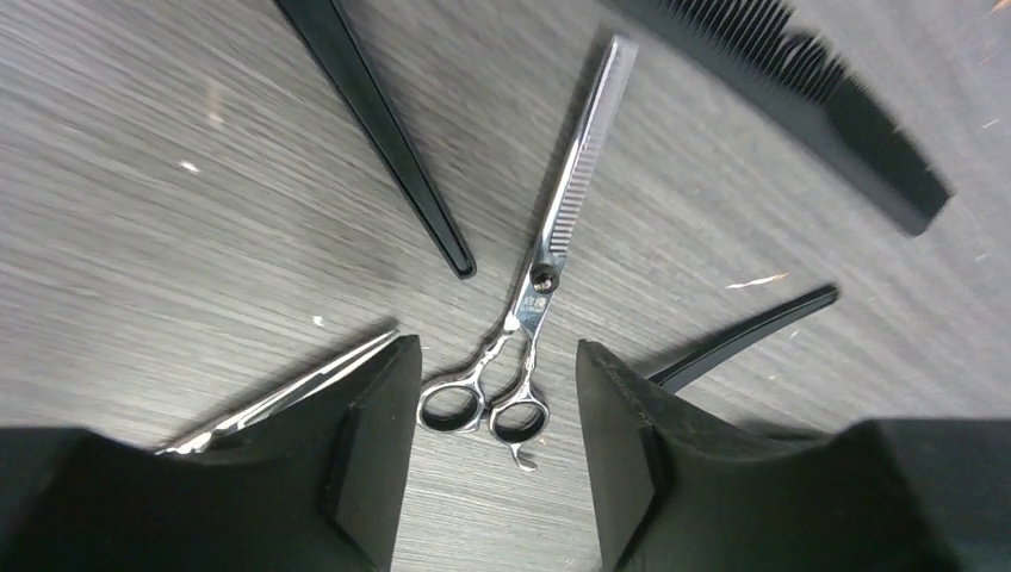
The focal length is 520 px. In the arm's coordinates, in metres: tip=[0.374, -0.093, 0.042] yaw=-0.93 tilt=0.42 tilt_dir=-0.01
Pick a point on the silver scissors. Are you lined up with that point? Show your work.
Silver scissors: pixel (549, 250)
Where the gripper would land: (474, 302)
Gap right in the image ≈ 0.024 m
Gap up in the image ≈ 0.017 m
Image right, in the arm's axes = (cos(yaw), sin(yaw)) = (cos(-0.93), sin(-0.93)) = (0.598, -0.802)
Image up, in the arm's axes = (-sin(yaw), cos(yaw)) = (0.802, 0.598)
Move = gap right * image right + gap up * image up = 0.024 * (0.598, -0.802) + 0.017 * (0.802, 0.598) = (0.028, -0.009) m
Target = tip + move = (0.374, -0.093) + (0.028, -0.009) = (0.402, -0.102) m
Distance to move = sqrt(0.028^2 + (-0.009)^2) = 0.029 m
Lined up (within 0.02 m)? 0.029 >= 0.02, so no
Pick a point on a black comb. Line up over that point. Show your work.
Black comb: pixel (770, 60)
Where the gripper would land: (474, 302)
Gap right in the image ≈ 0.088 m
Gap up in the image ≈ 0.073 m
Image right, in the arm's axes = (cos(yaw), sin(yaw)) = (cos(-0.93), sin(-0.93)) = (0.598, -0.802)
Image up, in the arm's axes = (-sin(yaw), cos(yaw)) = (0.802, 0.598)
Move = gap right * image right + gap up * image up = 0.088 * (0.598, -0.802) + 0.073 * (0.802, 0.598) = (0.111, -0.027) m
Target = tip + move = (0.374, -0.093) + (0.111, -0.027) = (0.485, -0.120) m
Distance to move = sqrt(0.111^2 + (-0.027)^2) = 0.114 m
Lined up to begin with (within 0.02 m)? 0.114 >= 0.02, so no
